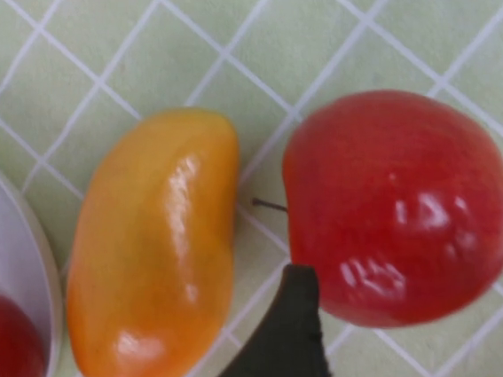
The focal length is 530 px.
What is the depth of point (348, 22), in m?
0.226
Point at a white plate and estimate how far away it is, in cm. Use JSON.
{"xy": [26, 270], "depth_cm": 25.7}
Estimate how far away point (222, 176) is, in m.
0.209
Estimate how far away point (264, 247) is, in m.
0.244
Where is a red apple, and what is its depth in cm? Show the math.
Location: (396, 182)
Opposite edges: (387, 91), (410, 323)
Size in pixels = √((410 − 387)² + (323 − 91)²) = 233 px
True size ≈ 7.5 cm
Distance from the camera = focal length × true size / size in pixels = 530 × 7.5 / 233 = 17.1 cm
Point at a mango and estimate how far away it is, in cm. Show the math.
Location: (150, 284)
Opposite edges: (72, 246), (232, 254)
Size in pixels = √((232 − 72)² + (254 − 246)²) = 160 px
True size ≈ 6.7 cm
Distance from the camera = focal length × true size / size in pixels = 530 × 6.7 / 160 = 22.2 cm
